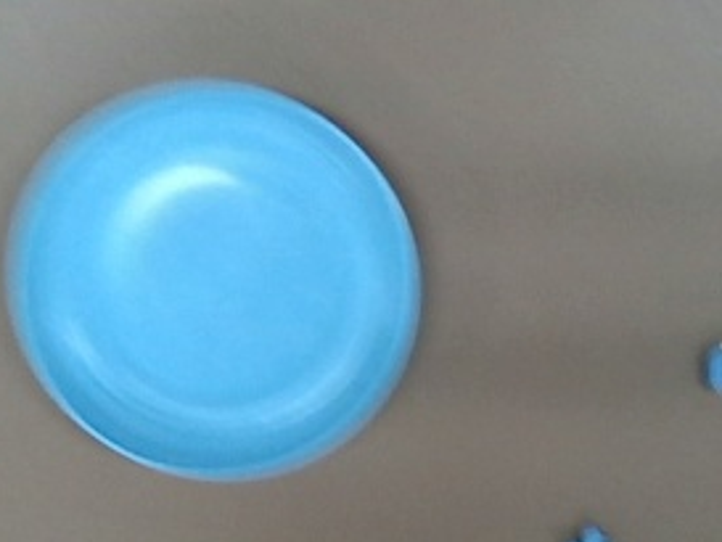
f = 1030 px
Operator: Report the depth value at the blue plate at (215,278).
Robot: About 53.0 cm.
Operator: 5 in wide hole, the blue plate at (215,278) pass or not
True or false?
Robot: False.
